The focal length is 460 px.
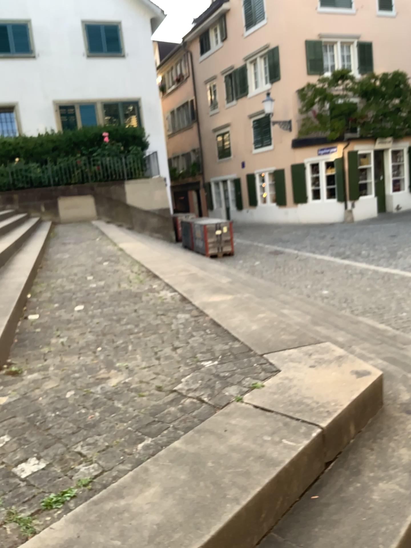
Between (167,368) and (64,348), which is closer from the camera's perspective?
(167,368)

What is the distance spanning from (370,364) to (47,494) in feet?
4.19

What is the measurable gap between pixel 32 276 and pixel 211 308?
1919 millimetres

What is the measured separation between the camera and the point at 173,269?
4039 millimetres

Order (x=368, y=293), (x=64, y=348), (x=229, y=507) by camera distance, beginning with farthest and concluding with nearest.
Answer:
(x=368, y=293) > (x=64, y=348) > (x=229, y=507)

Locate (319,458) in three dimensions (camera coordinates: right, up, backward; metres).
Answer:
(0.35, -0.58, -1.41)

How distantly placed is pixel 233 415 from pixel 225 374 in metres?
0.33

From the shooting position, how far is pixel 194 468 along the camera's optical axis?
4.19 feet

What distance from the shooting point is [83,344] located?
7.82ft

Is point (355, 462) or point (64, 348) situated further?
point (64, 348)

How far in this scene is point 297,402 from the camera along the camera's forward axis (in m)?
1.56

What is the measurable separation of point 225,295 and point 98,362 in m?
1.13

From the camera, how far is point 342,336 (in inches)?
96.0

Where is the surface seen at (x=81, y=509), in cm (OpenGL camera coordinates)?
(-31, -61, -117)

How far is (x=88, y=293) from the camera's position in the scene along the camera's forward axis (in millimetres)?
3480

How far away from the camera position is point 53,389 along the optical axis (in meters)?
1.89

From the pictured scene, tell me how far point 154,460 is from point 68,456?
280 mm

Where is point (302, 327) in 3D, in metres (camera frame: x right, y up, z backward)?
(0.49, -0.30, -2.31)

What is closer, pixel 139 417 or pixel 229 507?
pixel 229 507

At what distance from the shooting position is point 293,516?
50.3 inches

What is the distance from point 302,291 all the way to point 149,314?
2159mm

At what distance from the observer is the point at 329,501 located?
1317mm

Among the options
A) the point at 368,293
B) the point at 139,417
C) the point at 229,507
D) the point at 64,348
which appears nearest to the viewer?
the point at 229,507
